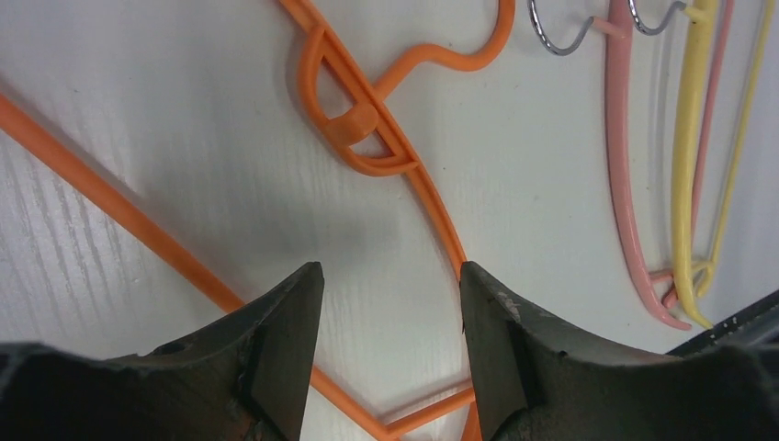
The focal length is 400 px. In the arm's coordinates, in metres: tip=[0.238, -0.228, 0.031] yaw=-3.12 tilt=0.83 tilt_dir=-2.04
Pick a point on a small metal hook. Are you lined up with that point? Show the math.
Small metal hook: pixel (642, 28)
Going straight down, the gripper lands at: (367, 258)
Offset right in the picture: about 0.145 m
Offset up in the picture: about 0.106 m
Picture right, in the arm's axes = (cos(yaw), sin(yaw)) = (cos(-3.12), sin(-3.12)) = (-1.000, -0.022)
Picture up, in the arm's axes = (-sin(yaw), cos(yaw)) = (0.022, -1.000)
Move = offset right * picture right + offset up * picture up = 0.145 * (-1.000, -0.022) + 0.106 * (0.022, -1.000) = (-0.143, -0.109) m
Goal = tip + move = (0.238, -0.228) + (-0.143, -0.109) = (0.095, -0.337) m
Distance to move = sqrt((-0.143)^2 + (-0.109)^2) = 0.180 m
Lined up (within 0.02 m)? 0.180 >= 0.02, so no
